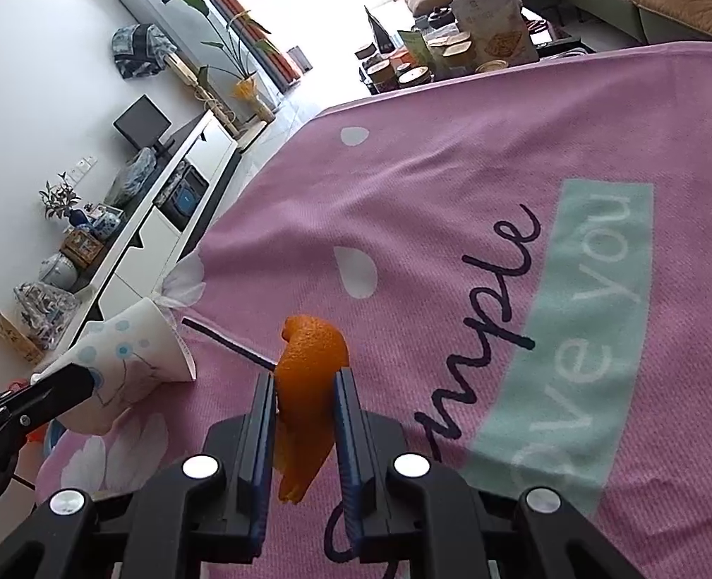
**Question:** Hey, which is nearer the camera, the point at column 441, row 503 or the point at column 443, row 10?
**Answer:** the point at column 441, row 503

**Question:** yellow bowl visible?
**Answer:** no

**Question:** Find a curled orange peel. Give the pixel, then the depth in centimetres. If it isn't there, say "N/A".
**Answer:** column 308, row 362, 12.7cm

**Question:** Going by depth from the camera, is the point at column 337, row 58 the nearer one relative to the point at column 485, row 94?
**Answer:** no

